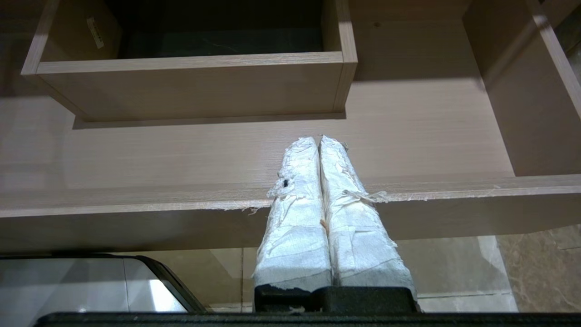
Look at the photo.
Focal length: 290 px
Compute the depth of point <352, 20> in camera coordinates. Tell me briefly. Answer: Roughly 0.527 metres.
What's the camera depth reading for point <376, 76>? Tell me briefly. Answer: About 0.491 metres.
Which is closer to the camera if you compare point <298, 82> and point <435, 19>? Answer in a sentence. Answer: That would be point <298, 82>.
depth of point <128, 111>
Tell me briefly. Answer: 0.449 metres from the camera.
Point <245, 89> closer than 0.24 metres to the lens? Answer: nope
